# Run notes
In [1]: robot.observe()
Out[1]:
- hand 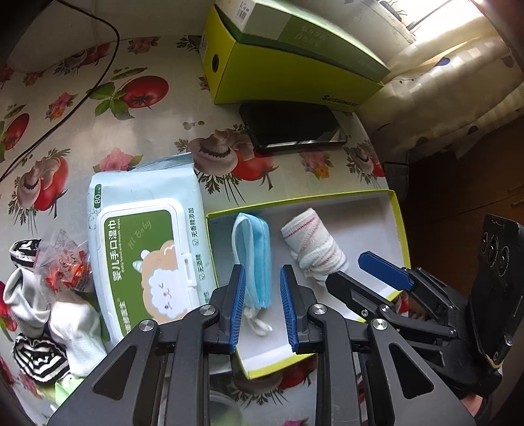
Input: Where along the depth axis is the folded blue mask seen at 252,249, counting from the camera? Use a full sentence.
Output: The folded blue mask seen at 252,249 has a depth from the camera of 158 mm.
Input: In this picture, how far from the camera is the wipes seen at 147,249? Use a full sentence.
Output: The distance between the lens and the wipes seen at 147,249 is 108 mm.
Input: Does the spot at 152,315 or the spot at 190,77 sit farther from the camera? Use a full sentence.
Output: Ranking the spot at 152,315 and the spot at 190,77 by depth, the farther comes out as the spot at 190,77.
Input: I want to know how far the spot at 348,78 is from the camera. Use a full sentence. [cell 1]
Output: Relative to the camera, the spot at 348,78 sits at a depth of 221 mm.
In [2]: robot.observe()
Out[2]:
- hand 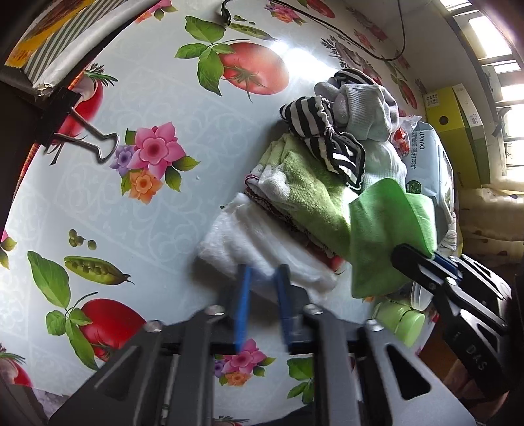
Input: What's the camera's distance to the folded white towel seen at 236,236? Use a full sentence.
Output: The folded white towel seen at 236,236 sits 120 mm from the camera.
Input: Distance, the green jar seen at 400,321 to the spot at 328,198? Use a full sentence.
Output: A straight line from the green jar seen at 400,321 to the spot at 328,198 would be 174 mm long.
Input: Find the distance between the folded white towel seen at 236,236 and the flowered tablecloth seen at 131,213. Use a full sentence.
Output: The 3D distance between the folded white towel seen at 236,236 and the flowered tablecloth seen at 131,213 comes to 72 mm.
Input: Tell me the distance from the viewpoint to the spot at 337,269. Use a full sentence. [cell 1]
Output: The spot at 337,269 has a depth from the camera of 177 mm.
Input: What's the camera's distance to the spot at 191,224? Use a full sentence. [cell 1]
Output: The camera is separated from the spot at 191,224 by 126 mm.
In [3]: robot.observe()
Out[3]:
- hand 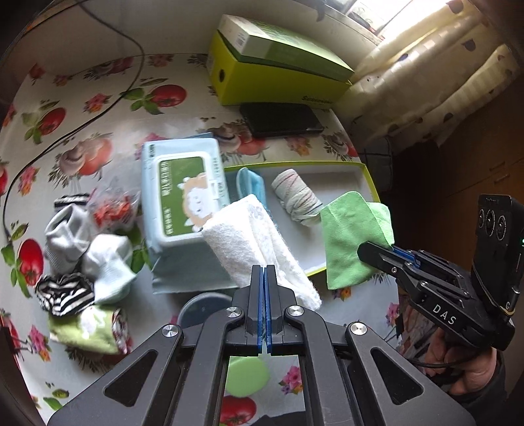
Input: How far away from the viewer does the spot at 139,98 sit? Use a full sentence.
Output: In this image, the depth of the spot at 139,98 is roughly 256 mm.
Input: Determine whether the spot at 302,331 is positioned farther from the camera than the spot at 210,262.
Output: No
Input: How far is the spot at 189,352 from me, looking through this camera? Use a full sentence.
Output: From where the picture was taken, the spot at 189,352 is about 63 mm away.
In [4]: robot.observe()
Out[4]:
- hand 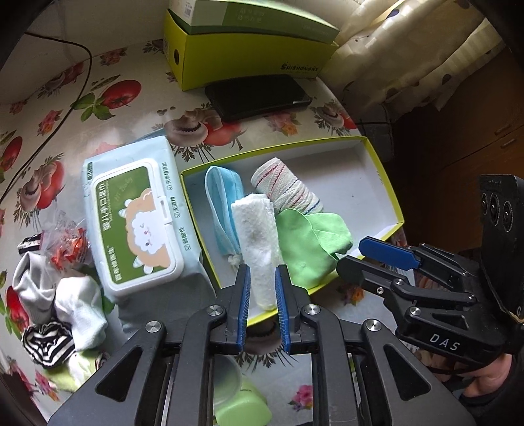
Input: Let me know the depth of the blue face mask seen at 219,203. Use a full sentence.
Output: From where the picture was taken, the blue face mask seen at 219,203 is about 172 mm away.
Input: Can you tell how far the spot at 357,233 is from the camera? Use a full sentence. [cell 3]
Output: From where the picture was taken, the spot at 357,233 is about 164 mm away.
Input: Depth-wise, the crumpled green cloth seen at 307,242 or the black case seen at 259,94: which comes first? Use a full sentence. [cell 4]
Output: Of the black case seen at 259,94 and the crumpled green cloth seen at 307,242, the one nearer the lens is the crumpled green cloth.
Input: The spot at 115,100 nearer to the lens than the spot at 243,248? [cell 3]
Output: No
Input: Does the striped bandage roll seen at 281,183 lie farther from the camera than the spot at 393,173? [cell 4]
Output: No
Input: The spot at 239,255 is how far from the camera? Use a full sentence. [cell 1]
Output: Measured from the camera, the spot at 239,255 is 157 mm away.
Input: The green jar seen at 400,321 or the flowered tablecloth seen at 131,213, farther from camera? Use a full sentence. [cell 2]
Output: Comparing the flowered tablecloth seen at 131,213 and the green jar seen at 400,321, the more distant object is the green jar.
